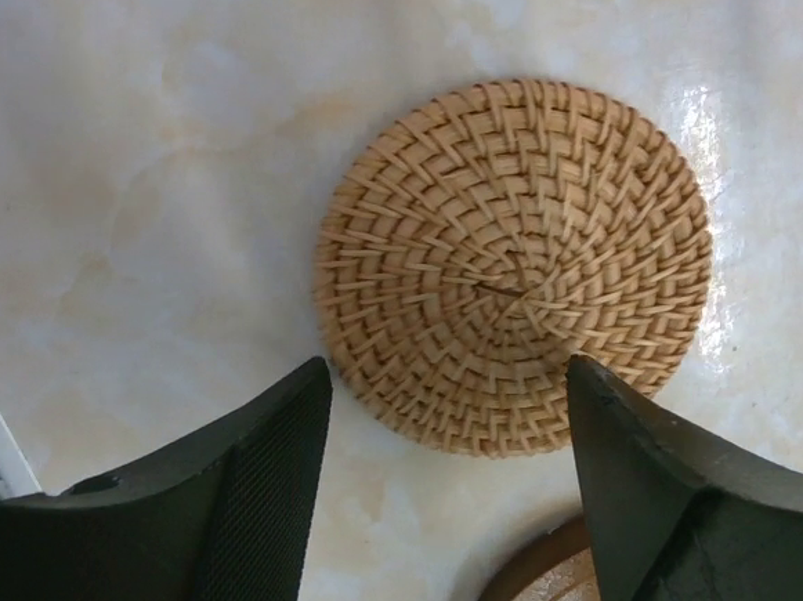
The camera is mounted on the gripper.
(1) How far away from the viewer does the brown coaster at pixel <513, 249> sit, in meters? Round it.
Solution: 0.14 metres
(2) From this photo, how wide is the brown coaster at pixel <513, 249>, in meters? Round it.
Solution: 0.10 metres
